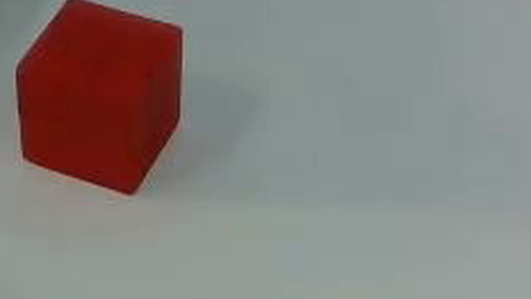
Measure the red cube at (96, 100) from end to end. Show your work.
Actual size ≈ 6.7 cm
Edges: (74, 177), (122, 11)
Size in the image = √((122 − 74)² + (177 − 11)²) = 173 px
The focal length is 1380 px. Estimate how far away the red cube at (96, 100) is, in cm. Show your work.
Depth = focal length × actual size / size in the image = 1380 × 6.7 / 173 = 53.4 cm
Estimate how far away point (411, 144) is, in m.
0.55
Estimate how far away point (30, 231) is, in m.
0.53
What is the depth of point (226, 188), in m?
0.54
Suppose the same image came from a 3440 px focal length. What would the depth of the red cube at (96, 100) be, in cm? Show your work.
Depth = focal length × actual size / size in the image = 3440 × 6.7 / 173 = 133.2 cm
